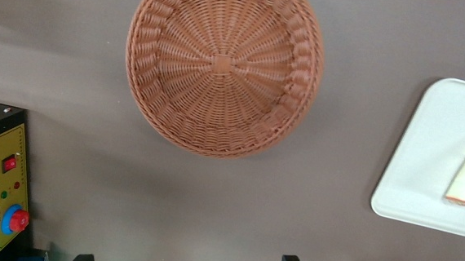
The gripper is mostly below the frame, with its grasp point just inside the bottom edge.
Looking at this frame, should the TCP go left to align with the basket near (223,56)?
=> no
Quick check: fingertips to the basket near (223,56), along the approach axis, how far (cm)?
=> 37.6
